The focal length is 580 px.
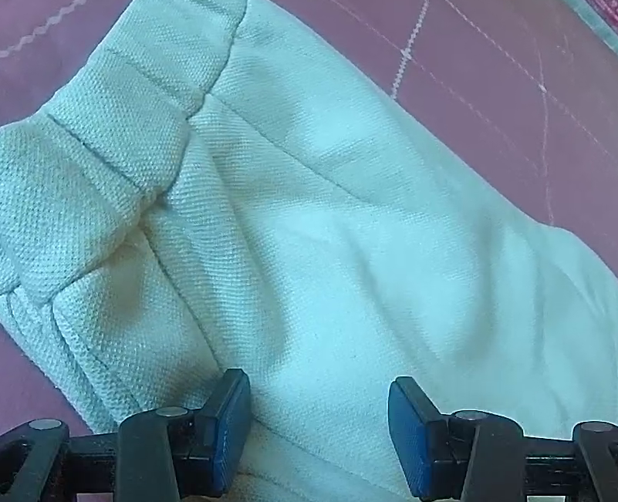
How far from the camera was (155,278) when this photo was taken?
141 mm

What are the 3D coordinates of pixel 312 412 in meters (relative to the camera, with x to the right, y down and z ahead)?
(0.001, 0.042, 0.147)

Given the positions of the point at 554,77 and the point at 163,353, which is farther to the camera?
the point at 554,77

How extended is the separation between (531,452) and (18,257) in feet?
0.37

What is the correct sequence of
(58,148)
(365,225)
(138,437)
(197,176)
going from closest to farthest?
(138,437), (58,148), (197,176), (365,225)

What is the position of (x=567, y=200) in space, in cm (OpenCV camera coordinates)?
(20.6, -4.1, 42.7)

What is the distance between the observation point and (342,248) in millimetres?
183

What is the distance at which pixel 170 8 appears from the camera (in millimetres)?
185

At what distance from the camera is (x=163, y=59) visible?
0.17 m

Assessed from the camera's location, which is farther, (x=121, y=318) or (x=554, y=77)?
(x=554, y=77)

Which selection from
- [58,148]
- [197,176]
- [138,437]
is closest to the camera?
[138,437]

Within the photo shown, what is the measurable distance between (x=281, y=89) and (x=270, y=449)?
0.12 m

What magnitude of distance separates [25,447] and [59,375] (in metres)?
0.04

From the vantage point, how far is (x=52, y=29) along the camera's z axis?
19.6 cm

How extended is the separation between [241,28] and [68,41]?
0.222 feet

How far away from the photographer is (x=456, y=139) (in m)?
0.36

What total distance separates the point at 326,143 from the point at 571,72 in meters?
0.60

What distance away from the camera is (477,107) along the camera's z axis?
413 millimetres

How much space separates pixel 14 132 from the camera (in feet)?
0.39

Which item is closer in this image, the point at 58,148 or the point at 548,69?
the point at 58,148

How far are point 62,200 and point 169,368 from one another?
47 mm

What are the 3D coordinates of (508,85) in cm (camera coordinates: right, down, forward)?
(17.6, -14.8, 47.8)

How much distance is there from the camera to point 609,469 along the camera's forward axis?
78mm
